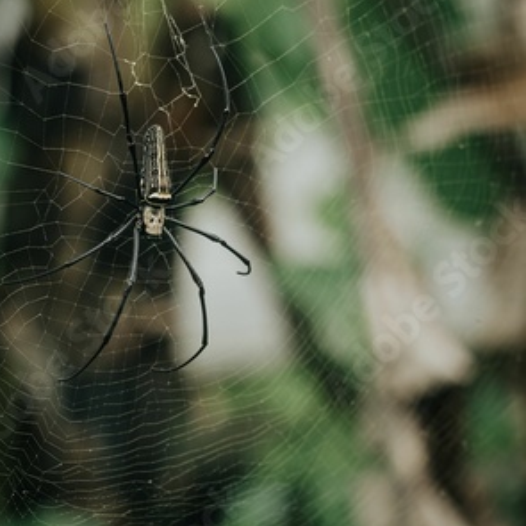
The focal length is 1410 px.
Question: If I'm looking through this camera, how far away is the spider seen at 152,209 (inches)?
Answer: approx. 20.0 inches

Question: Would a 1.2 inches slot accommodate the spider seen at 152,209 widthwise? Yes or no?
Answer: no

